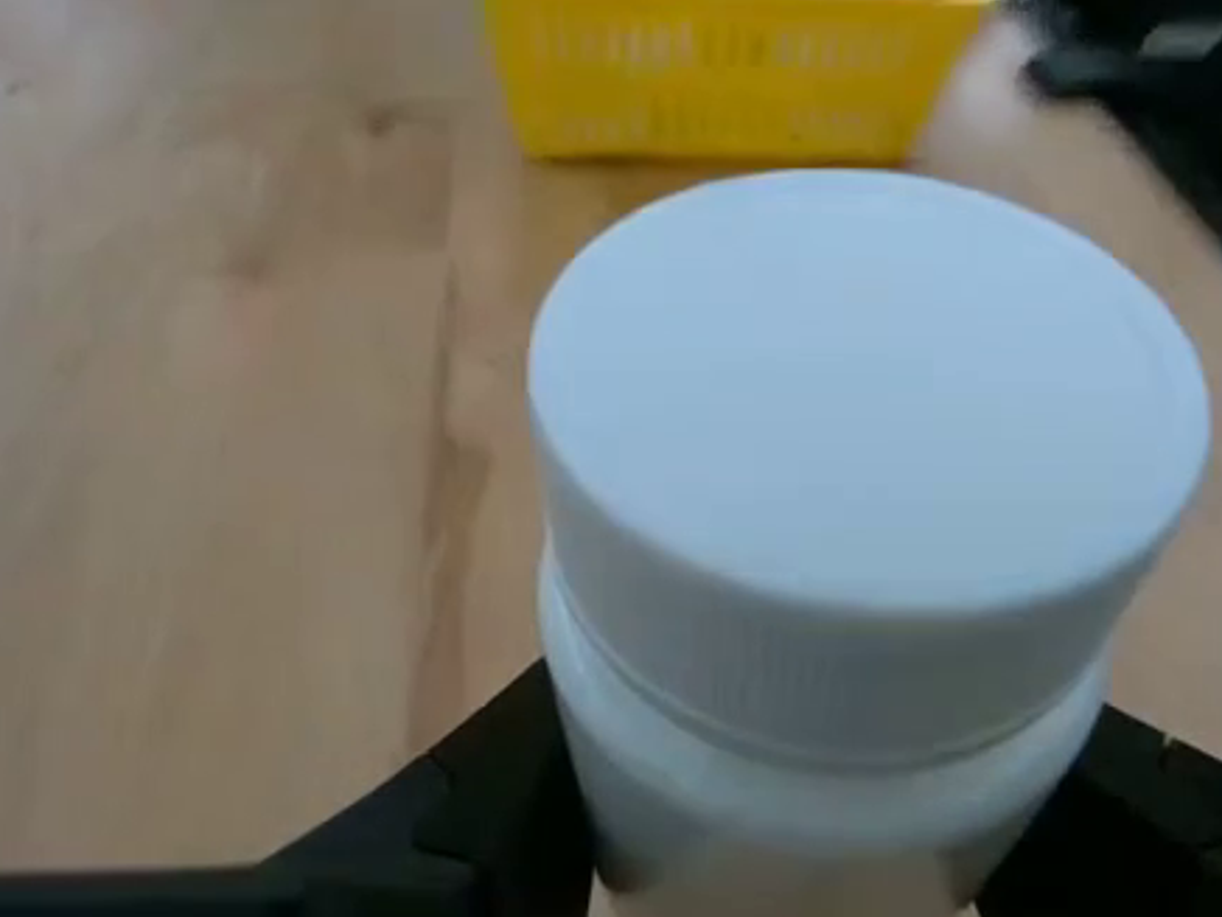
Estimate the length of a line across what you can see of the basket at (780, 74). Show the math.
Actual span ≈ 13.6 cm
Edge pixels: (503, 75), (948, 75)
Apparent span = 948 - 503 = 445 px
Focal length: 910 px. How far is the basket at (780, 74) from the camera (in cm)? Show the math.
Distance from the camera = focal length · actual span / apparent span = 910 · 13.6 / 445 = 27.8 cm
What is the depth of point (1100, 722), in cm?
7.7
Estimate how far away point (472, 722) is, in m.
0.081
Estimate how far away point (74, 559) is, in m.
0.193
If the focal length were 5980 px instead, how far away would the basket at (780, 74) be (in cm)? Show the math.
Distance from the camera = focal length · actual span / apparent span = 5980 · 13.6 / 445 = 182.8 cm
